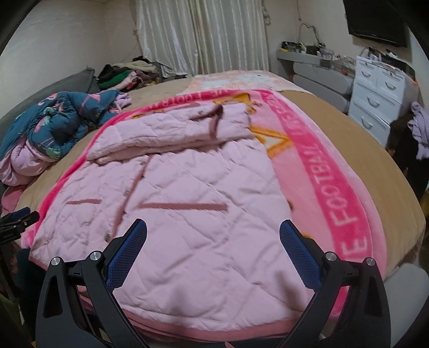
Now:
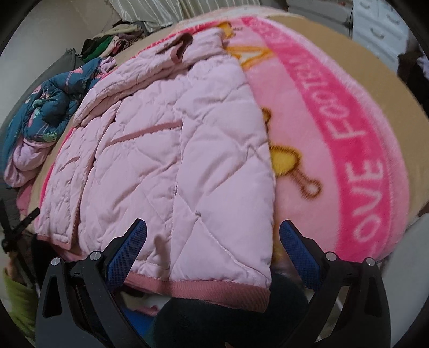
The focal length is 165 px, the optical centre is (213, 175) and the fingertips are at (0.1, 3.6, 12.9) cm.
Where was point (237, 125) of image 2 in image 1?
[276, 219]
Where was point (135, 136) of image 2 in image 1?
[179, 207]
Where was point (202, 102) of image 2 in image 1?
[244, 191]
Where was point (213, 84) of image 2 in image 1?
[253, 176]
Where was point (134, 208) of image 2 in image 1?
[192, 277]
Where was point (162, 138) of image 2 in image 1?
[212, 219]
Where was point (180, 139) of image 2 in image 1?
[226, 222]
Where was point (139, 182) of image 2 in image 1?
[194, 254]
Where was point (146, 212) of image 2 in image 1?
[206, 281]
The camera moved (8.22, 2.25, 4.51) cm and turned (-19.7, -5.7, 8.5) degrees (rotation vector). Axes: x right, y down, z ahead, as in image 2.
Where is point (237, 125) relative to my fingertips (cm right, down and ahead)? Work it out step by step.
Match in image 1: (276, 219)
Lens distortion: too large to triangulate
Depth by eye ≈ 15.3 cm
Right of the camera ≈ 2.3 cm
Down from the camera ≈ -4.8 cm
Offset = (right, down, depth) − fingertips = (2.3, -4.8, 15.3) − (0.1, 3.6, 12.9) = (2.2, -8.4, 2.4) cm
Between the fingers? no
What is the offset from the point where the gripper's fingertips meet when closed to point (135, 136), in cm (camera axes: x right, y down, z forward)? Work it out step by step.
Match in image 1: (179, 207)
Lens distortion: too large to triangulate
Depth by eye ≈ 20.1 cm
Right of the camera ≈ -10.6 cm
Down from the camera ≈ -5.4 cm
Offset = (right, down, depth) − fingertips = (-10.6, -5.4, 20.1) − (0.1, 3.6, 12.9) = (-10.7, -9.0, 7.2) cm
Between the fingers? no
